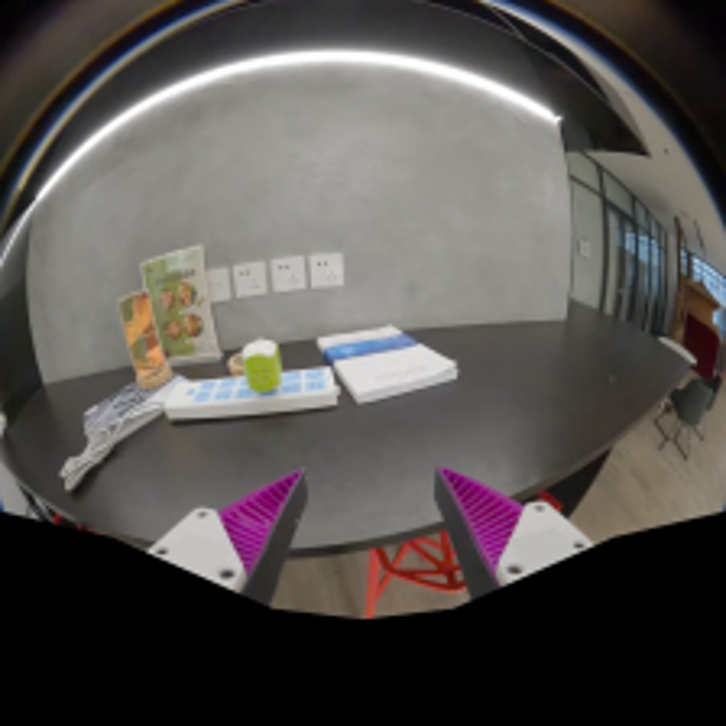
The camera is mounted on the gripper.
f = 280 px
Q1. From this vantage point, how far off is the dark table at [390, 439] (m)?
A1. approximately 0.393 m

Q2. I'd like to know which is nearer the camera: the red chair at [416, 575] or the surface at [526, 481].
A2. the surface at [526, 481]

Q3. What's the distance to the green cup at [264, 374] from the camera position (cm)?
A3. approximately 43.1 cm

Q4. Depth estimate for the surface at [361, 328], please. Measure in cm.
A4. approximately 80.4 cm

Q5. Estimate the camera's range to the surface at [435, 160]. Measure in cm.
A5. approximately 64.4 cm

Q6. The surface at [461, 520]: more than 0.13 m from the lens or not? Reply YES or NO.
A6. NO

